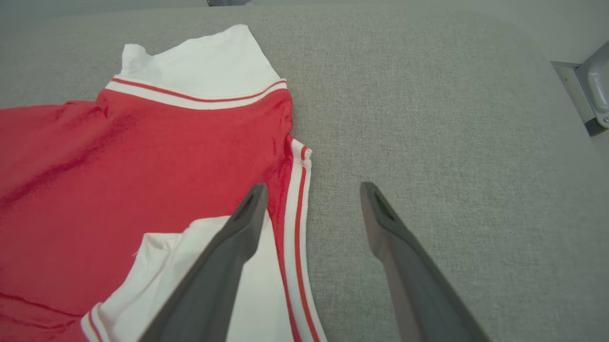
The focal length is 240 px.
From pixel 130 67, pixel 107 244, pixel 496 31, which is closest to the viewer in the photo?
pixel 107 244

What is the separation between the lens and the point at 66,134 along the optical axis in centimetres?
19.9

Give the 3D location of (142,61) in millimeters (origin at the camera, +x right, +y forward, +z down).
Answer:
(-160, 228, -108)

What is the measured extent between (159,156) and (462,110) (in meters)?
0.27

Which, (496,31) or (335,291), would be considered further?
(496,31)

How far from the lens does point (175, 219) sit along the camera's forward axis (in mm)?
171

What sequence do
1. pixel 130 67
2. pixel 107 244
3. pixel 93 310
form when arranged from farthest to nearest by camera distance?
pixel 130 67
pixel 107 244
pixel 93 310

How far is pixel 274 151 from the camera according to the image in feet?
0.60

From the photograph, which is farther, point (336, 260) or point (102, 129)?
point (102, 129)

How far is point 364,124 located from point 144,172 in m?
0.18

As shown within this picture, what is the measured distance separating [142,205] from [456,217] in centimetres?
23.6

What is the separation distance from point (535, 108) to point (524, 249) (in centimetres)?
14.2

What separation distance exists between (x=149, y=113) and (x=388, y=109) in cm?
21.2

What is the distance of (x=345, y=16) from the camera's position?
0.28 metres

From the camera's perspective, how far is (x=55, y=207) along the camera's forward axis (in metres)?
0.18

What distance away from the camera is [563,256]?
6.33 inches

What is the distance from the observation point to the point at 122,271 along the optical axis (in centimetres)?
15.8

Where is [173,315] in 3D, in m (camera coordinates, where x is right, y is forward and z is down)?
(-0.030, 0.054, 0.034)

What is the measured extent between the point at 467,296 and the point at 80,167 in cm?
30.9

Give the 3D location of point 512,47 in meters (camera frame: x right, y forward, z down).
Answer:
(0.243, 0.260, -0.143)

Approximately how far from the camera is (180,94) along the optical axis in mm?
214

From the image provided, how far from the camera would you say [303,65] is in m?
0.23

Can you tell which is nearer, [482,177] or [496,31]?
[482,177]
